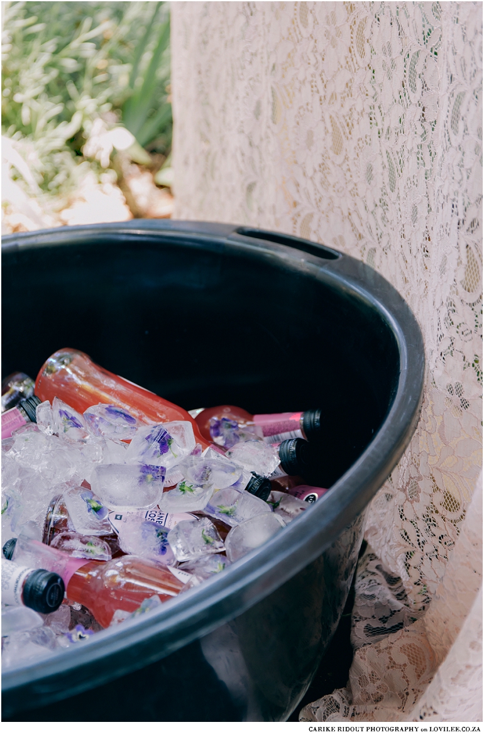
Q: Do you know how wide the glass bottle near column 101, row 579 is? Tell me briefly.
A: Approximately 2.0 in.
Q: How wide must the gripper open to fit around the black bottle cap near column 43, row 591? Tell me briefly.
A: I'd estimate 1.3 in.
